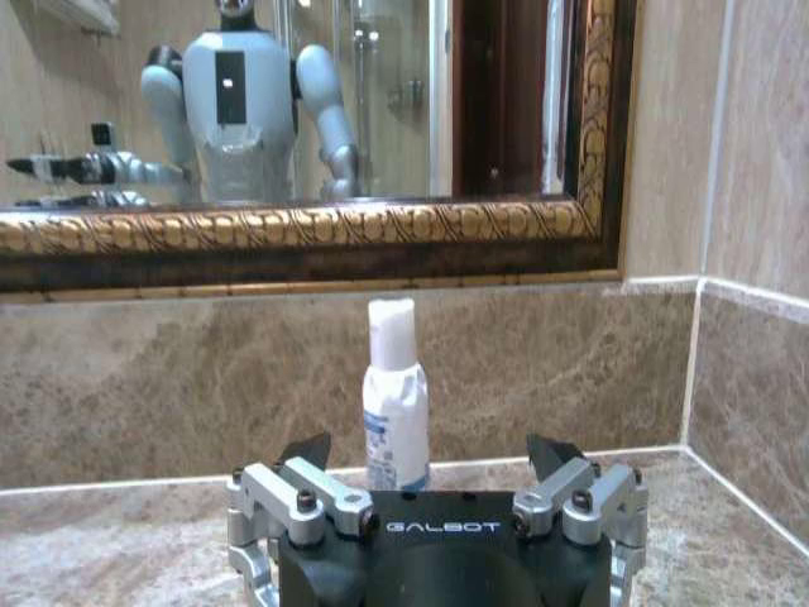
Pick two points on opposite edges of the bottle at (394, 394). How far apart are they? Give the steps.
Physical size: about 3.7 cm
Edge pixels: (362, 395), (427, 394)
Size in pixels = sqrt((427 - 362)^2 + (395 - 394)^2) = 65 px
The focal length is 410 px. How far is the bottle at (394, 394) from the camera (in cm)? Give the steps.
Depth = focal length * physical size / size in pixels = 410 * 3.7 / 65 = 23.3 cm
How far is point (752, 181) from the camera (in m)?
0.332
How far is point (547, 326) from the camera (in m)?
0.367
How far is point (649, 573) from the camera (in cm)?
27.1
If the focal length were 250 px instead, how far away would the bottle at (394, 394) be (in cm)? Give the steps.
Depth = focal length * physical size / size in pixels = 250 * 3.7 / 65 = 14.2 cm
